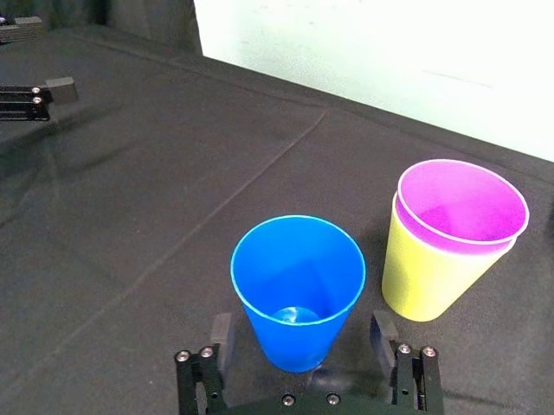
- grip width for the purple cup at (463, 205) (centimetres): 6.3
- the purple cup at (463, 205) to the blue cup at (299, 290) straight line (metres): 0.115
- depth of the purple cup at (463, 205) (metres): 0.208
